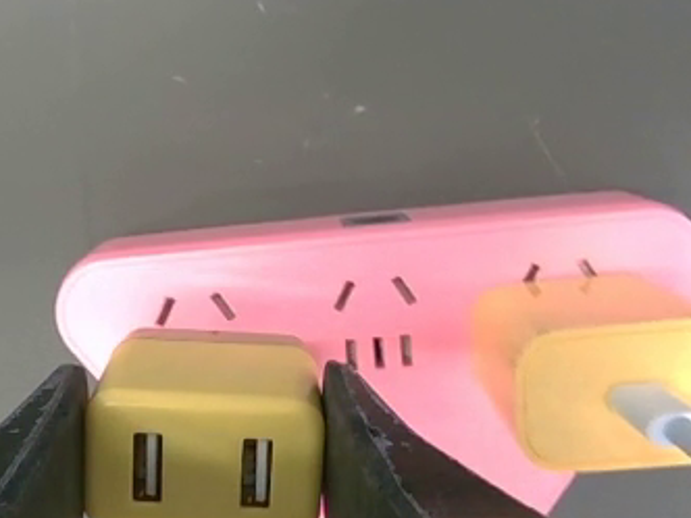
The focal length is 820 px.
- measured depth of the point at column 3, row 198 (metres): 0.21
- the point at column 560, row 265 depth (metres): 0.19
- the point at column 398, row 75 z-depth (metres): 0.20
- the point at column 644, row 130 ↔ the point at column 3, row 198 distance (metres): 0.16
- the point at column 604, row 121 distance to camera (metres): 0.21
